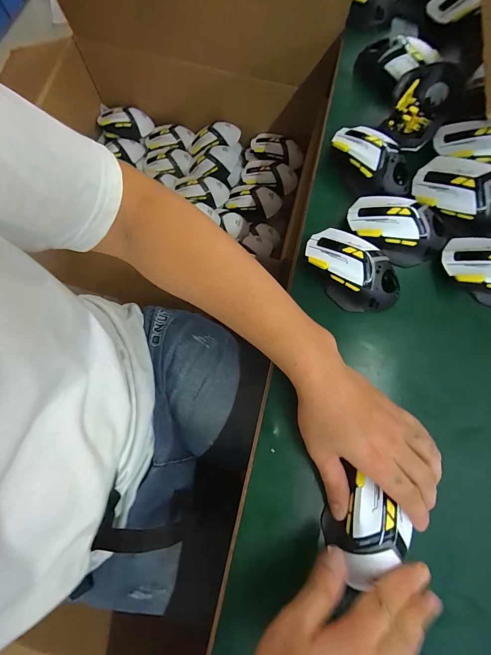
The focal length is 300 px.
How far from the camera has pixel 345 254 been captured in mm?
336

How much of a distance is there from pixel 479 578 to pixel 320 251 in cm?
35.9

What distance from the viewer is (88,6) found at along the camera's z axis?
532 millimetres

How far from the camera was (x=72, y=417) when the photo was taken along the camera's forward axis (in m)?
0.277

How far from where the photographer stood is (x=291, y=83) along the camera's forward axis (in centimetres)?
57.1

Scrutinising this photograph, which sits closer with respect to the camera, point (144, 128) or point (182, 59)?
point (182, 59)

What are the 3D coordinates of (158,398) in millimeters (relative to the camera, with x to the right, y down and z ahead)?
(-115, 94, 402)

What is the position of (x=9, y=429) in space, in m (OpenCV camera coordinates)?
(-0.175, 0.076, 0.226)

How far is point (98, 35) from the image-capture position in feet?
1.873

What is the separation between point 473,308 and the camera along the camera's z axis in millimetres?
352

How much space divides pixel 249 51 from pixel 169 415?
0.632 m

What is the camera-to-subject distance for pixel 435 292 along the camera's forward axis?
36.2 centimetres

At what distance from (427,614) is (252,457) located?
19.3cm

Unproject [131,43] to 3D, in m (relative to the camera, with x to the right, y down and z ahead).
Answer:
(-0.215, -0.536, 0.573)

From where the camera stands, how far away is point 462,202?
0.339 m

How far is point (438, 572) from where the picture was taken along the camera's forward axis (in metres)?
0.288

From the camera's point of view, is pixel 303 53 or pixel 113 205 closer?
pixel 113 205

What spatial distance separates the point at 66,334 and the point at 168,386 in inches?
6.43

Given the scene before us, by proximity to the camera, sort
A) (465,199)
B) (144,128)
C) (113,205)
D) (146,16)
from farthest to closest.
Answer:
(144,128)
(146,16)
(465,199)
(113,205)

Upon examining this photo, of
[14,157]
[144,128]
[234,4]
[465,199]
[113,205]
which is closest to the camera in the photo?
[14,157]

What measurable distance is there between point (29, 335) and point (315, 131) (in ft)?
1.725

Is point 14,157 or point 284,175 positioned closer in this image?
point 14,157

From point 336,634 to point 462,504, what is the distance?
0.583 feet
